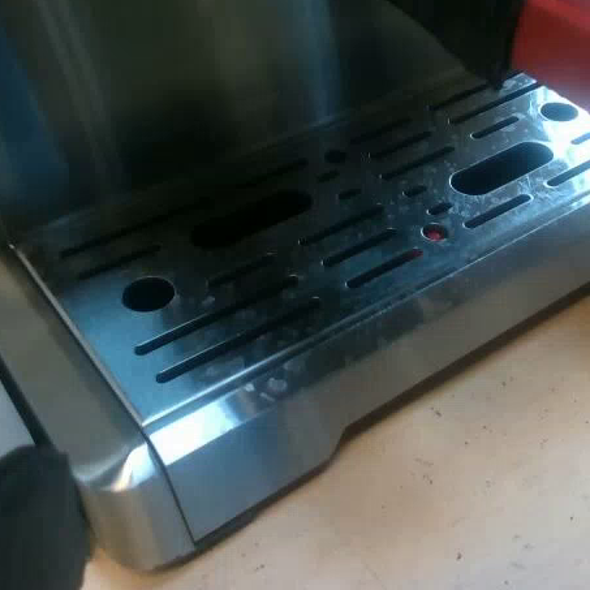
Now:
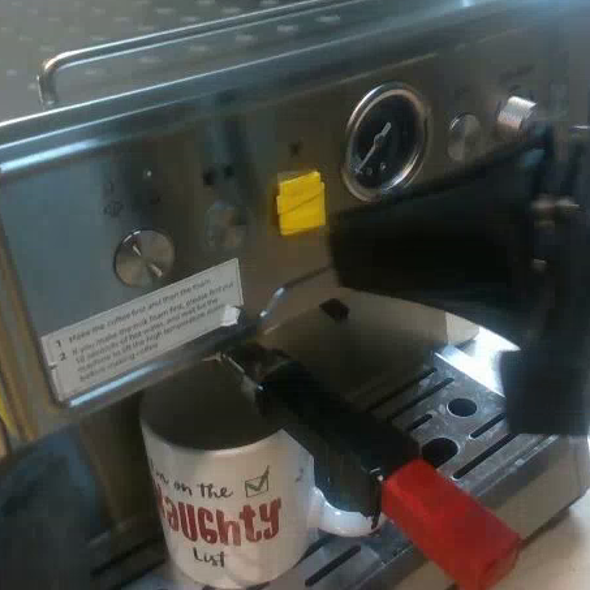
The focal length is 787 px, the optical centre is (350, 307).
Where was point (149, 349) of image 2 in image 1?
out of view
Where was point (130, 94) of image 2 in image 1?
out of view
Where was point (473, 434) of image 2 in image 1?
[574, 141]
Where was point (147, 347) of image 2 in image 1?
out of view
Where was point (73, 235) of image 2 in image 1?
out of view
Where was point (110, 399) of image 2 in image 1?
out of view
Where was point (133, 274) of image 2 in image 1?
out of view
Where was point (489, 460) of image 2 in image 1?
out of view
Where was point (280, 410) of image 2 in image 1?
out of view
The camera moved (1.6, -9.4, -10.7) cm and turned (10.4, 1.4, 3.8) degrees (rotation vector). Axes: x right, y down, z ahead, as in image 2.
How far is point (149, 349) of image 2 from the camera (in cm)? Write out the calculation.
Same point in image 1: out of view, so can't triangulate
Depth by eye ≈ 25.8 cm
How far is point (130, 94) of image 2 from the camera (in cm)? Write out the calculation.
Same point in image 1: out of view, so can't triangulate
Depth by eye ≈ 22.0 cm
